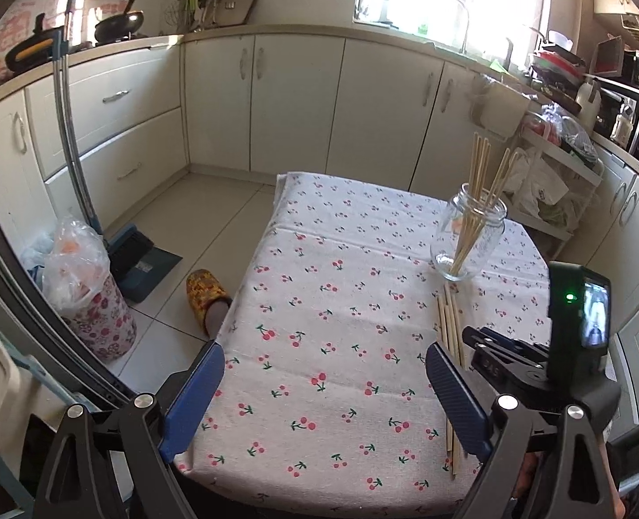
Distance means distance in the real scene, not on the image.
The spot at pixel (464, 239) lies at a distance from the spot at pixel (192, 467) of about 36.4 centimetres.
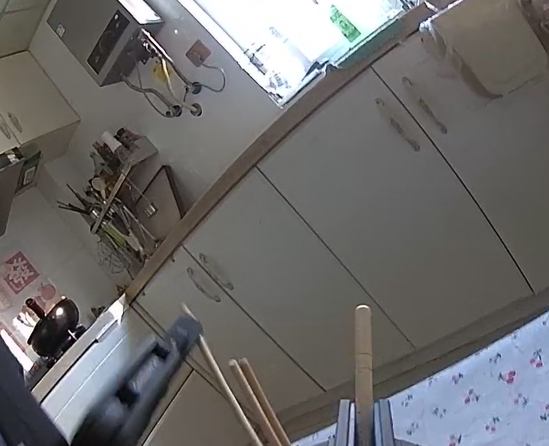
The spot at pixel (364, 75) lies at a distance from the spot at pixel (228, 276) of about 68.2 centimetres.
